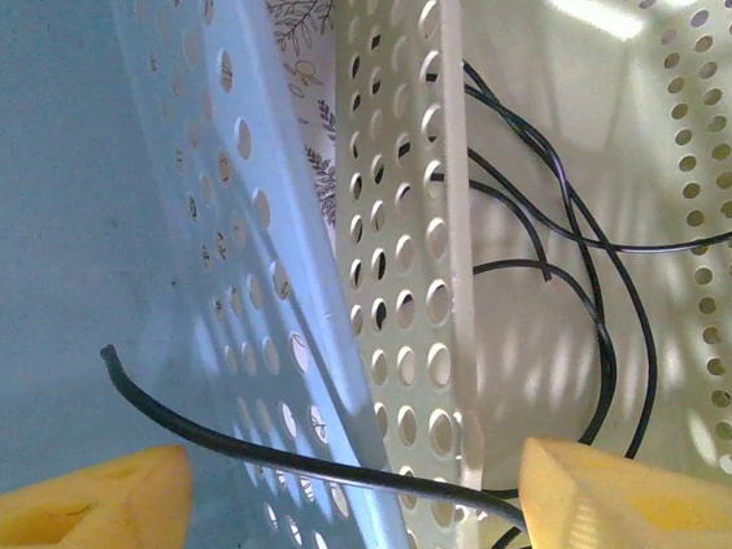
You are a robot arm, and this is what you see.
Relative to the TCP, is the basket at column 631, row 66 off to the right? yep
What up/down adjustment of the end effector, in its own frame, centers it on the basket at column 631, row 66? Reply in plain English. Relative to where the jaws point in the wrist view, the basket at column 631, row 66 is 5.8 centimeters up.
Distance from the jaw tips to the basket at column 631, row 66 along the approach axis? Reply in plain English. Ignoring sideways offset, the basket at column 631, row 66 is ahead of the fingertips along the tool axis by 24.0 centimeters.
